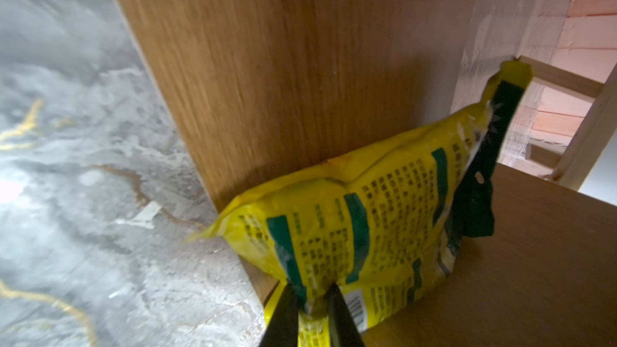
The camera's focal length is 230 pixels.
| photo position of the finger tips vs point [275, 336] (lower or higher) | Higher. |
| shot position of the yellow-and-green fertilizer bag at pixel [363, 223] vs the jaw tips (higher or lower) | Higher. |
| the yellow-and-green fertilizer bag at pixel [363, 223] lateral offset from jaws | Right 1.7 cm. |
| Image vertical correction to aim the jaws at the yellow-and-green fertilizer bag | Up. |
